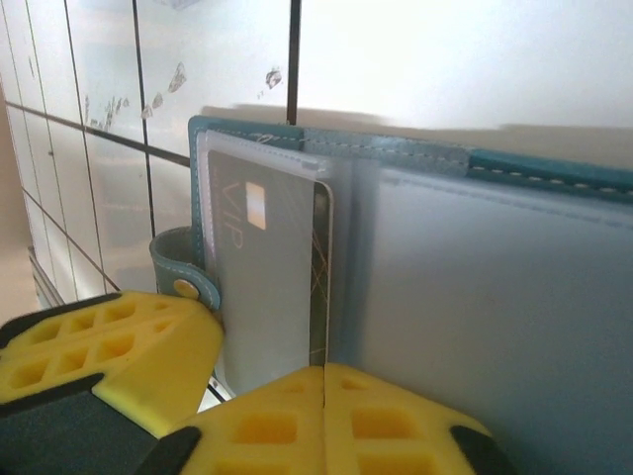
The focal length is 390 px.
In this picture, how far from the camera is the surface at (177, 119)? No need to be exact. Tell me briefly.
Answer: Relative to the camera, the surface at (177, 119) sits at a depth of 0.15 m.
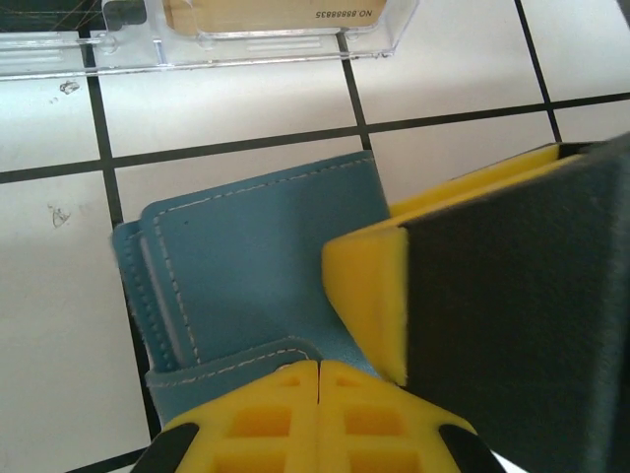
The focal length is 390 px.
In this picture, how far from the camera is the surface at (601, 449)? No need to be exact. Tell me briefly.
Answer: Relative to the camera, the surface at (601, 449) sits at a depth of 0.06 m.
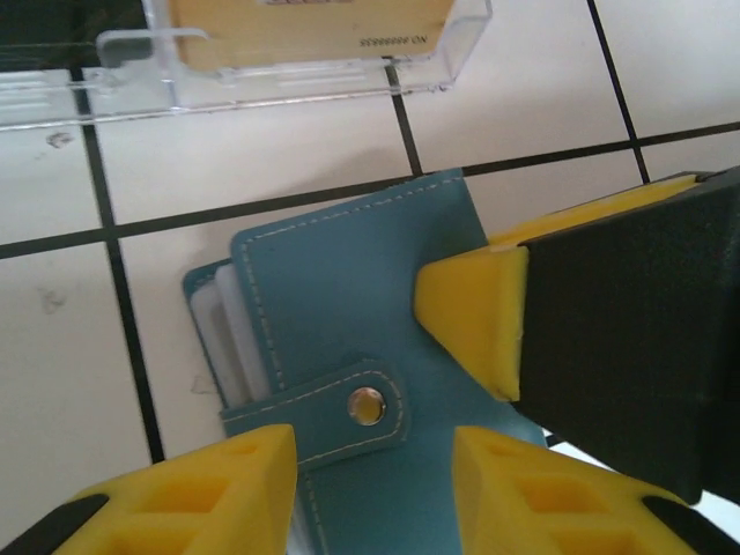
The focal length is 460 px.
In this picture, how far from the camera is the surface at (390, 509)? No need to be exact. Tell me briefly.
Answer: Relative to the camera, the surface at (390, 509) sits at a depth of 0.12 m.
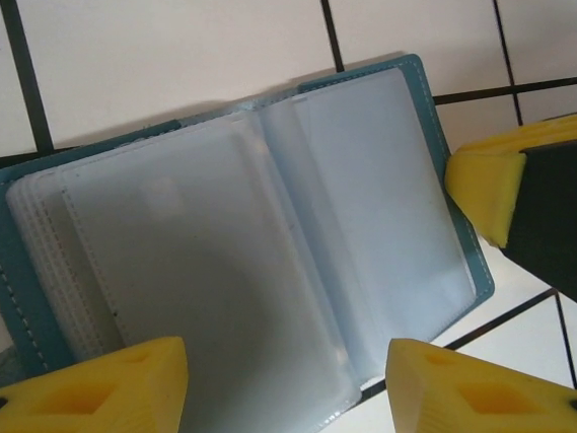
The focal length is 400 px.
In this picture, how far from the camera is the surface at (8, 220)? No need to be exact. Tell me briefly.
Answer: Relative to the camera, the surface at (8, 220) sits at a depth of 0.09 m.
